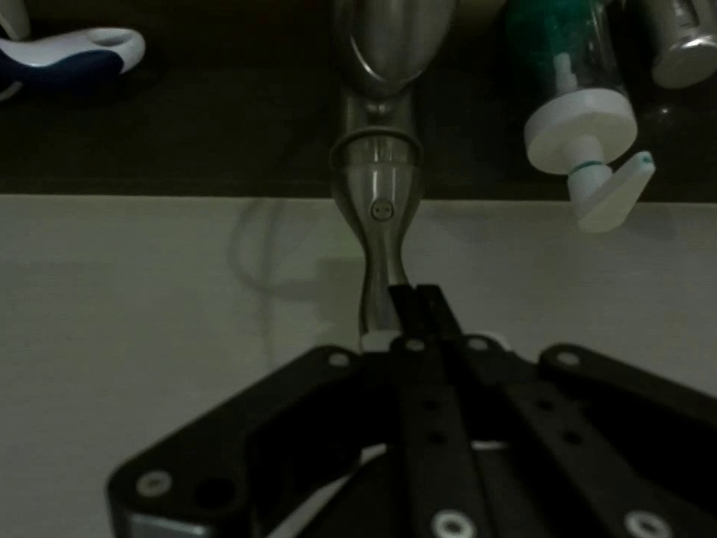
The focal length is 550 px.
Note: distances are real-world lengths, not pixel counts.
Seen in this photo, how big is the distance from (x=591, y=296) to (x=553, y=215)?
0.209 feet

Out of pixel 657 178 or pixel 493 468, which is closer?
pixel 493 468

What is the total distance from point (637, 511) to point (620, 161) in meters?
0.39

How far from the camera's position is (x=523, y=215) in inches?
16.11

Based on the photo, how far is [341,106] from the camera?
0.956 ft

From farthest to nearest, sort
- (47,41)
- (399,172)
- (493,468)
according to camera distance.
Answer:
(47,41) > (399,172) > (493,468)

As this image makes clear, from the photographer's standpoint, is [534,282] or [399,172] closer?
[399,172]

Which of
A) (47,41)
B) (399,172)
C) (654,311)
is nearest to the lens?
(399,172)

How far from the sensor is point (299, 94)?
41.7 centimetres

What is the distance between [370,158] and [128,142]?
8.73 inches

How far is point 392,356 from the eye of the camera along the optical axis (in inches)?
4.97

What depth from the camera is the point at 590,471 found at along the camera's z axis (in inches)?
3.22

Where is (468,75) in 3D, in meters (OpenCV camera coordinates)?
(0.083, -0.147, 0.423)

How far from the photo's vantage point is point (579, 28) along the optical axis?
0.35m

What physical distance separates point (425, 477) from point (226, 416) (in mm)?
40

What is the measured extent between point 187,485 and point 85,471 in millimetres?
307

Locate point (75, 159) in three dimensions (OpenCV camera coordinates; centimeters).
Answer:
(-21.1, -8.2, 39.5)

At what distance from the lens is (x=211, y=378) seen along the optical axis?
0.36 meters

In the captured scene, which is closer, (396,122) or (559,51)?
(396,122)

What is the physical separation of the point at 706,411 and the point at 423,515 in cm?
6.7

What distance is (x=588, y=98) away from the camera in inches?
12.35

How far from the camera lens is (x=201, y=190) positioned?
1.307 feet

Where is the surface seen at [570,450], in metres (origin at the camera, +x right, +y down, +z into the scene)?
(0.033, 0.028, 0.089)
